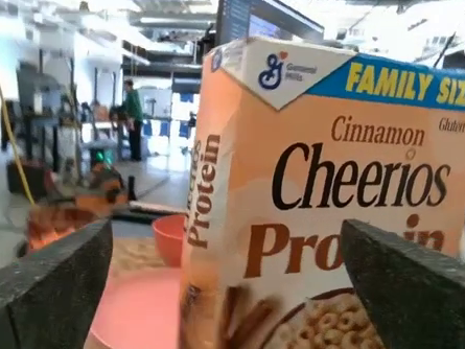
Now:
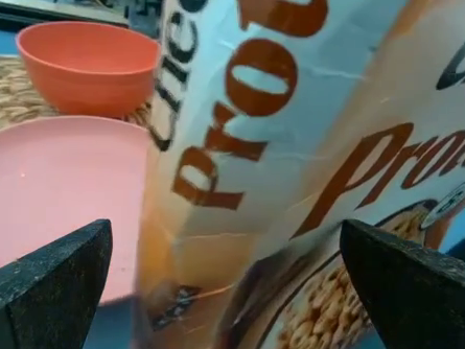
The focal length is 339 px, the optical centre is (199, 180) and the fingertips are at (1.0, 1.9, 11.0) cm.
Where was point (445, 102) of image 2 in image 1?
[297, 217]
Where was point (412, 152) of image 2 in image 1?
[302, 242]
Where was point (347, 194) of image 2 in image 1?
[268, 258]
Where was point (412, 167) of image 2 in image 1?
[314, 253]
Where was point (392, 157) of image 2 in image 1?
[287, 241]
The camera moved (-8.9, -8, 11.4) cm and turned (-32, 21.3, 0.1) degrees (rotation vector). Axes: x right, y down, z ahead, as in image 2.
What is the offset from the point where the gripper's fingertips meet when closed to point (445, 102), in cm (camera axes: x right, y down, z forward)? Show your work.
Same point in image 1: (297, 217)
Lens distortion: small
With the camera's turn undone = (297, 217) rotated by (32, -21.3, -0.1) degrees = (168, 16)
Disparity in x = 168 - 445 = -277 px
Pixels from centre = 168 - 199 = -31 px
Depth = (focal length × move right - pixels from centre × move ahead) / disparity = (339 × (-8.9) - (-31) × 11.4) / (-277) = (-3017.1 - (-353.4)) / (-277) = -2663.7 / (-277) = 9.6 cm
Right of the camera = (x - centre x) × depth / focal length = (445 - 199) × 9.6 / 339 = 7.0 cm
Down from the camera = (y - centre y) × depth / focal length = (102 - 180) × 9.6 / 339 = -2.2 cm
From the fingertips = (right, down, depth) - fingertips = (7.0, -2.2, 9.6) - (1.0, 1.9, 11.0) = (6.0, -4.1, -1.4) cm
Between the fingers? no
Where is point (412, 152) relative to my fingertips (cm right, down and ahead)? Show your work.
Same point in image 1: (302, 242)
Lens distortion: small
With the camera's turn undone = (302, 242) rotated by (32, -21.3, -0.1) degrees = (172, 45)
Disparity in x = 172 - 412 = -240 px
Pixels from centre = 172 - 199 = -27 px
Depth = (focal length × move right - pixels from centre × move ahead) / disparity = (339 × (-8.9) - (-27) × 11.4) / (-240) = (-3017.1 - (-307.8)) / (-240) = -2709.3 / (-240) = 11.3 cm
Right of the camera = (x - centre x) × depth / focal length = (412 - 199) × 11.3 / 339 = 7.1 cm
Down from the camera = (y - centre y) × depth / focal length = (152 - 180) × 11.3 / 339 = -0.9 cm
From the fingertips = (right, down, depth) - fingertips = (7.1, -0.9, 11.3) - (1.0, 1.9, 11.0) = (6.1, -2.8, 0.3) cm
Between the fingers? no
